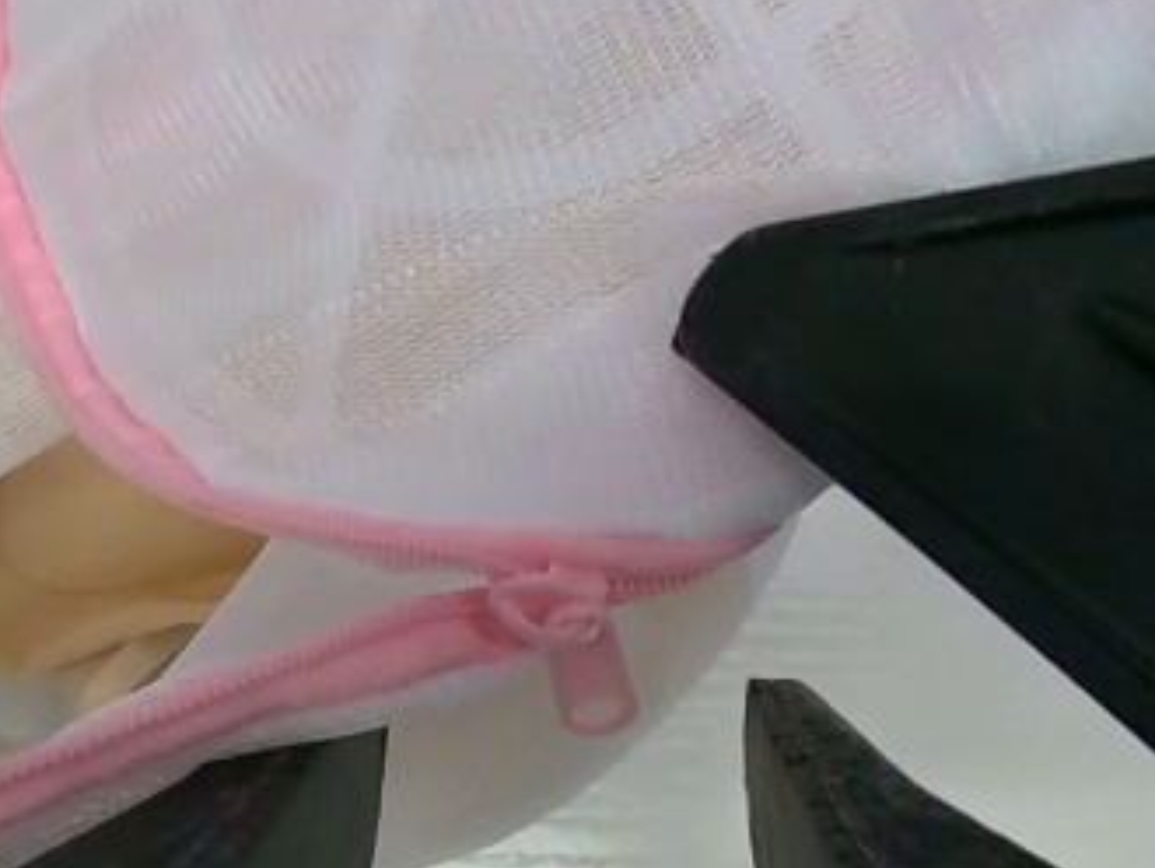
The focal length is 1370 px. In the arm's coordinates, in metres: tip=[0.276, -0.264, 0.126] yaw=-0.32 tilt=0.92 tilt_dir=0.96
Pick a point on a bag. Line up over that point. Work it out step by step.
Bag: at (642, 15)
Spot straight below the gripper: (366, 634)
Error right in the picture ~ -0.002 m
Error up in the picture ~ 0.065 m
Picture right, in the arm's axes = (cos(yaw), sin(yaw)) = (cos(-0.32), sin(-0.32)) = (0.949, -0.315)
Picture up, in the arm's axes = (-sin(yaw), cos(yaw)) = (0.315, 0.949)
Move = error right * picture right + error up * picture up = -0.002 * (0.949, -0.315) + 0.065 * (0.315, 0.949) = (0.019, 0.062) m
New position = tip + move = (0.276, -0.264) + (0.019, 0.062) = (0.295, -0.202) m
Distance to move = sqrt(0.019**2 + 0.062**2) = 0.065 m
Already lined up (within 0.02 m)? 0.065 >= 0.02, so no
